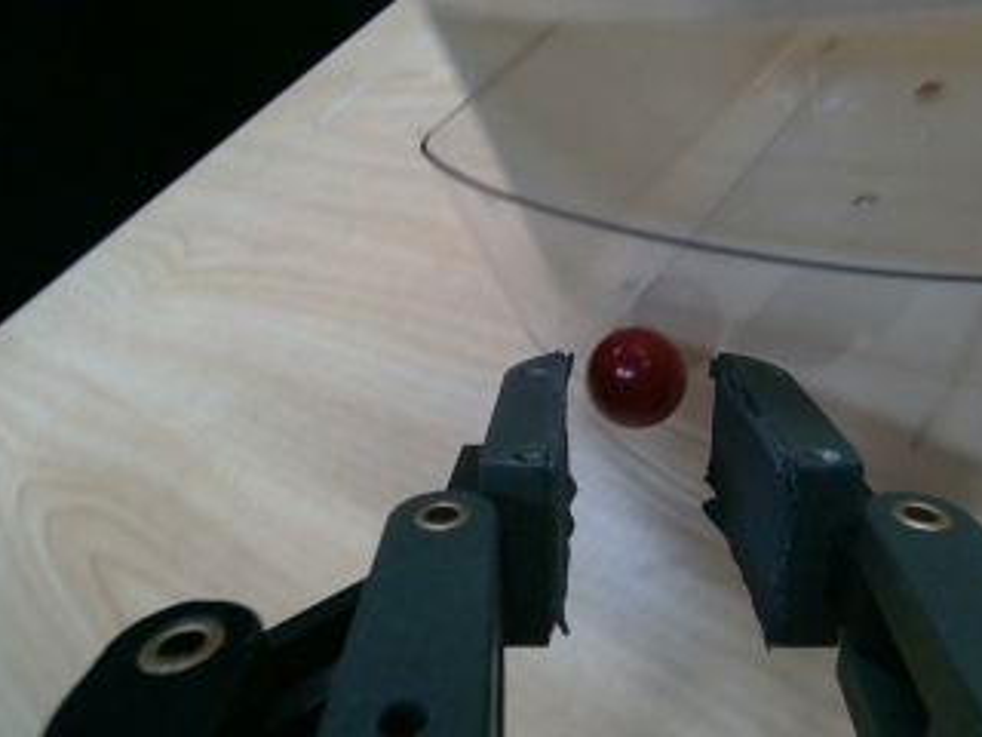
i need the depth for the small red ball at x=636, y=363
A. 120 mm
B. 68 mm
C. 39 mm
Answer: A.
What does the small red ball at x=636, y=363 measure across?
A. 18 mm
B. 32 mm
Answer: A.
